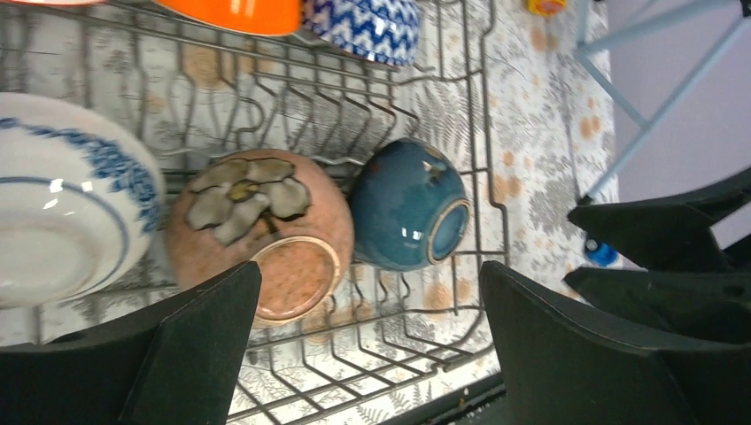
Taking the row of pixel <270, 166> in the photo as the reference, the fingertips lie below it.
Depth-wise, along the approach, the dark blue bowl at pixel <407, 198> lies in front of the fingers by 11.7 centimetres.
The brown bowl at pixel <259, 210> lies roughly 9.9 centimetres from the fingertips.
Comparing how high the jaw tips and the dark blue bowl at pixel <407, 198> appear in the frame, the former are lower.
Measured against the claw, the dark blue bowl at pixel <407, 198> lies right.
